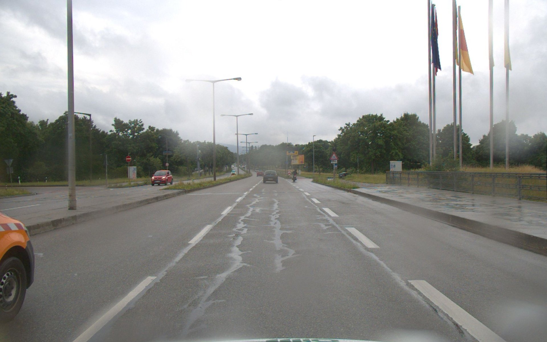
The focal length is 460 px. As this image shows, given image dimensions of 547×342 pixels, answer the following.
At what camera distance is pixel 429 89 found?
170 feet

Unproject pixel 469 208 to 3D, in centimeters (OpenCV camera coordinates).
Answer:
(632, 127, 1520)

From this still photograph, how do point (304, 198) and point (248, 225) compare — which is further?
point (304, 198)

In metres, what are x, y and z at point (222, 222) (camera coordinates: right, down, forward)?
(-1.55, 1.46, 12.92)

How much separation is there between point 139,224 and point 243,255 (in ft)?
16.2

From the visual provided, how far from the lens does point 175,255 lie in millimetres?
7976

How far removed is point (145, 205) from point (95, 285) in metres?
11.9

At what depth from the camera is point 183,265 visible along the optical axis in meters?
7.30

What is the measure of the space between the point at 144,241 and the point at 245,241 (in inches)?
81.5

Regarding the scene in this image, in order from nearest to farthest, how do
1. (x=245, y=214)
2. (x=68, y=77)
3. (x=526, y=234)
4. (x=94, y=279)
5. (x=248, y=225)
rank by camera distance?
(x=94, y=279)
(x=526, y=234)
(x=248, y=225)
(x=68, y=77)
(x=245, y=214)

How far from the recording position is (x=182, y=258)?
7.72m

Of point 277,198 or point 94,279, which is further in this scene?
point 277,198

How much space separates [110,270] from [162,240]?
2532mm

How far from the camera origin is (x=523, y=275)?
22.2 feet

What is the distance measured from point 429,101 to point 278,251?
47.4 meters

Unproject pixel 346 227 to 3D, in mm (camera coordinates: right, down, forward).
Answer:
(1821, 1504, 12274)

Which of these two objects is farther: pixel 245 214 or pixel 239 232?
pixel 245 214

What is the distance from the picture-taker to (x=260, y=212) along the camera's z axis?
15852mm

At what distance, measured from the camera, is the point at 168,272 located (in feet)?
22.1

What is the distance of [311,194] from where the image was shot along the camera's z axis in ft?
88.8

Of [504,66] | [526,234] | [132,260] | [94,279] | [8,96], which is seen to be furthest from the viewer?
[8,96]

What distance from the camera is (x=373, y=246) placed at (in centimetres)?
923

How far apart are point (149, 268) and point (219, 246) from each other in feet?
7.35
